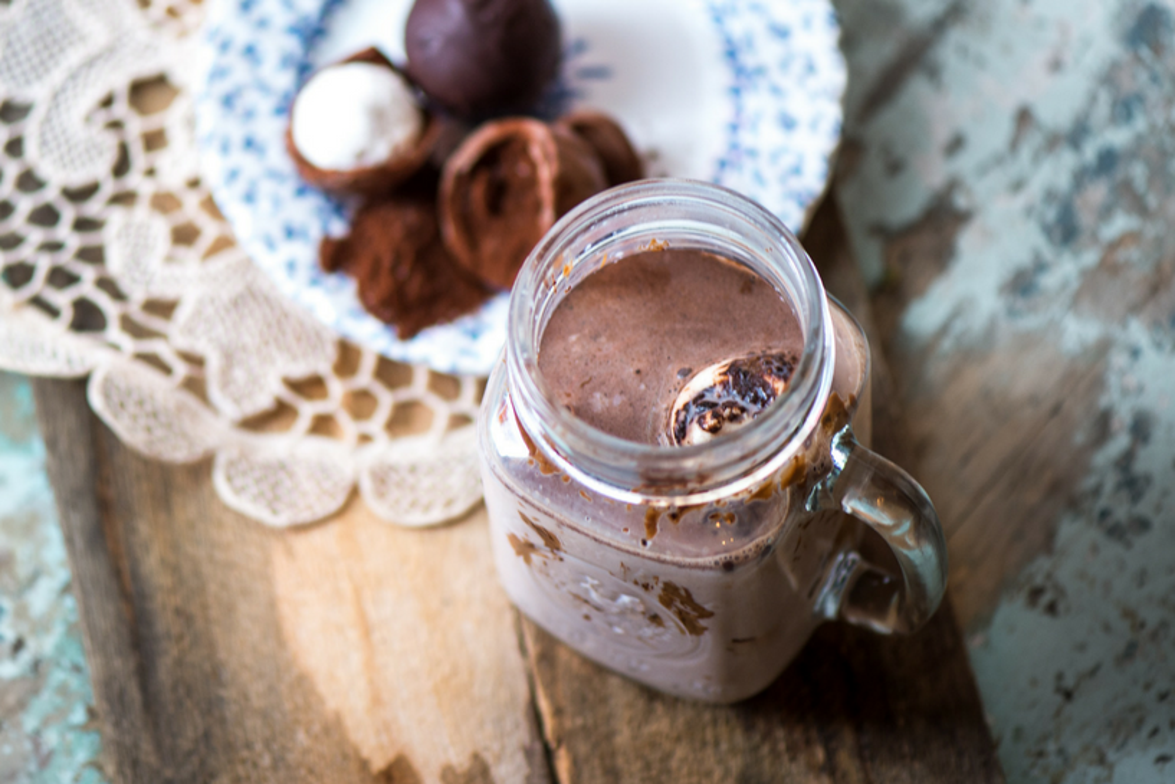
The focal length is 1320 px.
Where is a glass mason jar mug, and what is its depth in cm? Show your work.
Pixel: (711, 504)
Edge pixels: (564, 219), (793, 655)
Size in the image = √((793 - 564)² + (655 - 219)²) = 492 px
Real size ≈ 10.7 cm
Depth = focal length · real size / size in the image = 1320 · 10.7 / 492 = 28.7 cm
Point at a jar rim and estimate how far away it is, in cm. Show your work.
Pixel: (643, 458)
Edge pixels: (640, 181), (692, 501)
Size in the image = √((692 - 640)² + (501 - 181)²) = 324 px
Real size ≈ 6.6 cm
Depth = focal length · real size / size in the image = 1320 · 6.6 / 324 = 26.9 cm
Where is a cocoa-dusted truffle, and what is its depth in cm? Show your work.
Pixel: (512, 193)
Edge pixels: (453, 256), (570, 133)
Size in the image = √((570 - 453)² + (256 - 133)²) = 170 px
Real size ≈ 5.0 cm
Depth = focal length · real size / size in the image = 1320 · 5.0 / 170 = 38.8 cm
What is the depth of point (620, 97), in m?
0.42
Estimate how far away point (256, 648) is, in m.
0.37
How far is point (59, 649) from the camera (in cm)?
40.4
